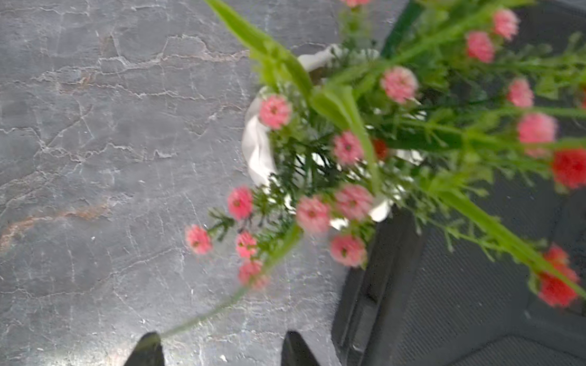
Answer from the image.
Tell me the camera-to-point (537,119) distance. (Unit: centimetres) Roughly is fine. 10
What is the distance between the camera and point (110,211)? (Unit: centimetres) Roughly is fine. 23
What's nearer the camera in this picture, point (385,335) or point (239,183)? point (385,335)
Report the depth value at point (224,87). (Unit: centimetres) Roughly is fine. 24
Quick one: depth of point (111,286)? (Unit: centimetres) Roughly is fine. 24
